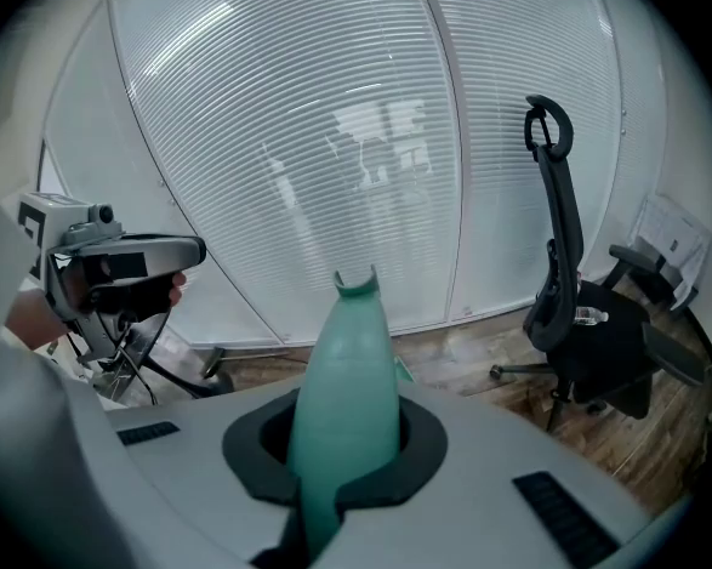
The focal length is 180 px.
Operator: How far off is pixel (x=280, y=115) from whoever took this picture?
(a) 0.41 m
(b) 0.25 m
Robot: (a)
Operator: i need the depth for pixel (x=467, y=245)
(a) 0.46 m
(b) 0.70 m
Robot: (b)
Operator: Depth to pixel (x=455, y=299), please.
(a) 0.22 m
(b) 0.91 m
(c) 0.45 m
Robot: (b)
